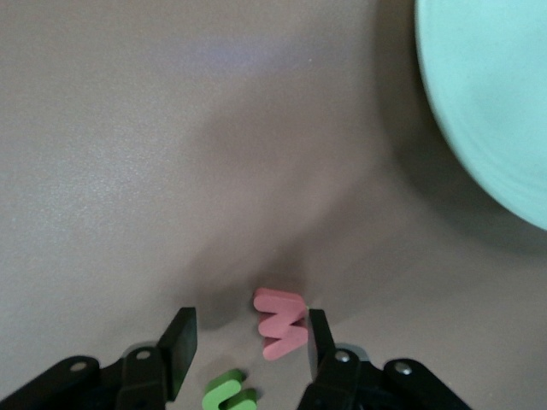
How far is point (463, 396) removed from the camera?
18.3 centimetres

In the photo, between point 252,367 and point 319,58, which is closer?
point 319,58

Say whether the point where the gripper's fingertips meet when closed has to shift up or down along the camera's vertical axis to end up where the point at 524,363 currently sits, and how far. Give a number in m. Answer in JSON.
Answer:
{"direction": "down", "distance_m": 0.027}

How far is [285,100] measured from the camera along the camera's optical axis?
0.478 ft

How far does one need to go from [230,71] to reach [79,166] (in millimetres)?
79

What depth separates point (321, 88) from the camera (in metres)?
0.145

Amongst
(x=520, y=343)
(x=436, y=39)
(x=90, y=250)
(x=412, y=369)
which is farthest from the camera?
(x=520, y=343)

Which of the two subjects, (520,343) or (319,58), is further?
(520,343)

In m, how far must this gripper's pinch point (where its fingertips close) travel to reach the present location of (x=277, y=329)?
0.012

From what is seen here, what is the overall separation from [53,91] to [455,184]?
0.185 meters

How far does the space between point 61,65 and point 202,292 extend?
11.8 cm

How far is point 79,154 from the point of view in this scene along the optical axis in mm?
145

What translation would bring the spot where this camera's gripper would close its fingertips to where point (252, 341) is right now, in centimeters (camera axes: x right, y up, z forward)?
(-0.1, -0.9, 0.5)

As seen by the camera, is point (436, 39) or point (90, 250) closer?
point (436, 39)

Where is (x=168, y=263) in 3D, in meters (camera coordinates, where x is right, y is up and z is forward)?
(-0.051, -0.027, 0.158)

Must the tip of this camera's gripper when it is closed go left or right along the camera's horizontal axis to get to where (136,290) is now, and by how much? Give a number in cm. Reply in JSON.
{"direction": "left", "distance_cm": 5.7}

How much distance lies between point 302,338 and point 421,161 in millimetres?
104

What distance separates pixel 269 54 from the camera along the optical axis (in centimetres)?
14.1

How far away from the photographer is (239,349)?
0.169 m

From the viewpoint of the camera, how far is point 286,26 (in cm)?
13.9

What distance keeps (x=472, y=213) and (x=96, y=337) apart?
0.641 feet

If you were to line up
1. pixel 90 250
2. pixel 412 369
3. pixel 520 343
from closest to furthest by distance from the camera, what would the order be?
pixel 412 369 < pixel 90 250 < pixel 520 343

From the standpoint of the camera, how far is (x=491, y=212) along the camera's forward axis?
16.1 centimetres

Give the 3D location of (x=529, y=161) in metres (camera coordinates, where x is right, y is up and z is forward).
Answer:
(0.118, 0.021, 0.153)

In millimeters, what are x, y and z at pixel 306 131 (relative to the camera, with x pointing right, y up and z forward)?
(14, 34, 149)

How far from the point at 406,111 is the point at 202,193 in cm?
10.0

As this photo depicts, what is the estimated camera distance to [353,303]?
0.168 meters
